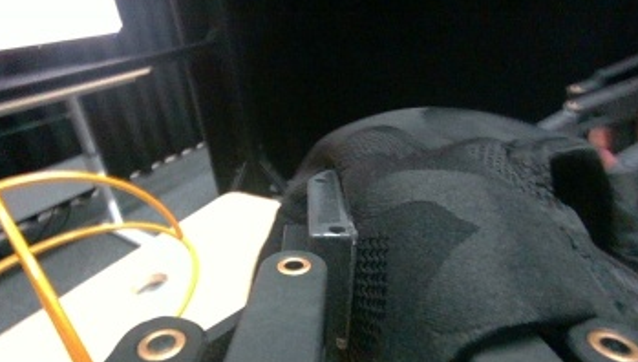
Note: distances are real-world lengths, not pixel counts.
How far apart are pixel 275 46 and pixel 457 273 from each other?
1.034 m

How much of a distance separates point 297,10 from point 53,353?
2.717ft

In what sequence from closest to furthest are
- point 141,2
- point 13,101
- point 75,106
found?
point 13,101, point 75,106, point 141,2

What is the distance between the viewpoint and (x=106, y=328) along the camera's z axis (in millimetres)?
445

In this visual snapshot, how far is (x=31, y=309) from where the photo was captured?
138.1 centimetres

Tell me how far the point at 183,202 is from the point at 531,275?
84.79 inches

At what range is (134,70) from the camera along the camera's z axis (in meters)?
1.188

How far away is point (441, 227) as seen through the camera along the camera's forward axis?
7.4cm

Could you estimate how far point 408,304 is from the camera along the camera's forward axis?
69mm

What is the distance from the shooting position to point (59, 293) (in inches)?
57.08

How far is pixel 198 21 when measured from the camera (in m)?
1.140

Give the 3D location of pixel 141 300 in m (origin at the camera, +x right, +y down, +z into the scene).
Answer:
(-0.221, 0.149, 0.482)

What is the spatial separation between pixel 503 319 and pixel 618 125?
10.39 inches

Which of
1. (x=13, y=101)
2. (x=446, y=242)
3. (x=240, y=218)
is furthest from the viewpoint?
(x=13, y=101)

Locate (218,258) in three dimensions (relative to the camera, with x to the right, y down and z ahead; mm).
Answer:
(-141, 109, 550)

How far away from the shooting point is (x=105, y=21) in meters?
1.688

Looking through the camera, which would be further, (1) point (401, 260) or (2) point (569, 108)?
(2) point (569, 108)

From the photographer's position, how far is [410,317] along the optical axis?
0.224 ft

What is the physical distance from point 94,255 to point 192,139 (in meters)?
1.119

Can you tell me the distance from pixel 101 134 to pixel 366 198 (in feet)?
7.769

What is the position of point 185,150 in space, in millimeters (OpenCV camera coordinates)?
(-876, -196, 2581)

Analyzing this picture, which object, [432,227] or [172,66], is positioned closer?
[432,227]

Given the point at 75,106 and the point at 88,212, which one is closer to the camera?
the point at 75,106
